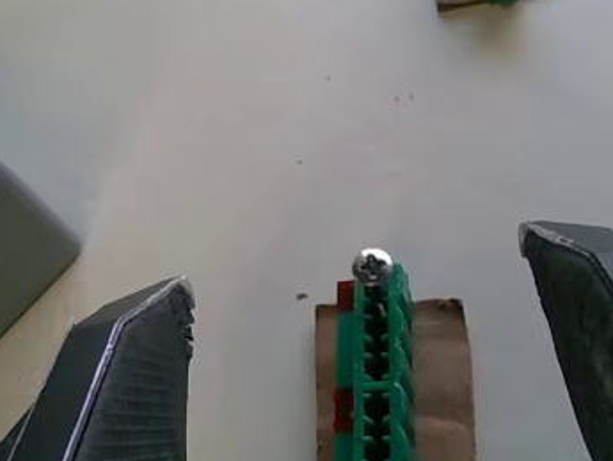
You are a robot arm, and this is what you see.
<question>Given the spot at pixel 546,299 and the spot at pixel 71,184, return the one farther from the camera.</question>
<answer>The spot at pixel 71,184</answer>
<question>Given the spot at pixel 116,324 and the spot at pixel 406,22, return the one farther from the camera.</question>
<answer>The spot at pixel 406,22</answer>
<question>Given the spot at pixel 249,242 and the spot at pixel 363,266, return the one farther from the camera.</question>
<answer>The spot at pixel 249,242</answer>
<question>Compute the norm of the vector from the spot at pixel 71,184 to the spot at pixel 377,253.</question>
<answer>85 mm</answer>
